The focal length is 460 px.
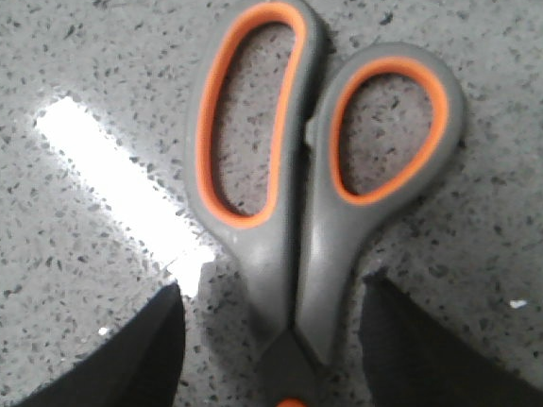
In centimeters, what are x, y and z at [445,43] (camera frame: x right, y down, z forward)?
(5.2, -4.8, 13.7)

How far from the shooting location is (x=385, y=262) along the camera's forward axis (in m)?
0.138

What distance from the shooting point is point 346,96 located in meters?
0.129

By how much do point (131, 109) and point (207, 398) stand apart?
0.296ft

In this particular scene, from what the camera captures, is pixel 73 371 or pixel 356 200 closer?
pixel 73 371

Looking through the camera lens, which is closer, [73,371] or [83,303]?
[73,371]

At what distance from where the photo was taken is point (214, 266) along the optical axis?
0.141 m

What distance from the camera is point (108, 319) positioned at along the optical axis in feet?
0.467

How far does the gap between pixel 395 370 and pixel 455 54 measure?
0.095 m

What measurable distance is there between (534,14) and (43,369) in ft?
0.595

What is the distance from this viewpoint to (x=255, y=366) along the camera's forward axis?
14.0 centimetres

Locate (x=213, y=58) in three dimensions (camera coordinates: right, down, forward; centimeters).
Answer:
(-1.7, -4.2, 13.2)

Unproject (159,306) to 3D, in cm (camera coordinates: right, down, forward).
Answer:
(-2.4, 2.2, 10.0)

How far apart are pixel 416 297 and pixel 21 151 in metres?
0.128

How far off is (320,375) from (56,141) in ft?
0.349

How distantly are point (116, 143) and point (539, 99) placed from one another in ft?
0.417

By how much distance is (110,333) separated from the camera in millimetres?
142

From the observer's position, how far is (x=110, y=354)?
0.272 ft

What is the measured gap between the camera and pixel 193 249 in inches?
5.56

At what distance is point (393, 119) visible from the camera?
138mm
